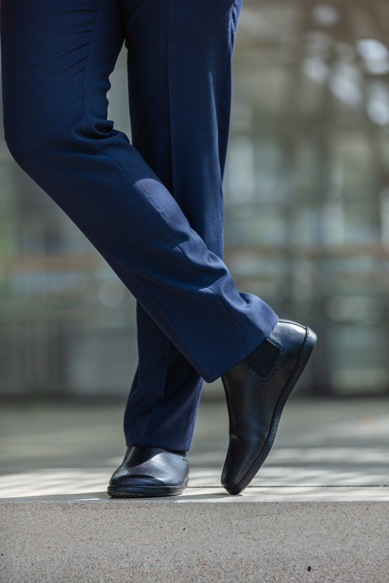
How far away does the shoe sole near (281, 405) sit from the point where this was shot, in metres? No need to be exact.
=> Close to 1.49 m.
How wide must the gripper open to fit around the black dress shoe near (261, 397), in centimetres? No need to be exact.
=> 9 cm
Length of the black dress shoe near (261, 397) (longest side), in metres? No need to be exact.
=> Roughly 0.27 m at its longest.
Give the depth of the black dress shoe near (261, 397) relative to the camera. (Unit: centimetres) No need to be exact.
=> Roughly 148 cm from the viewpoint.
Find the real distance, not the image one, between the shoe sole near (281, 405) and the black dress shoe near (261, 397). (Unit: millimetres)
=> It's about 37 mm.
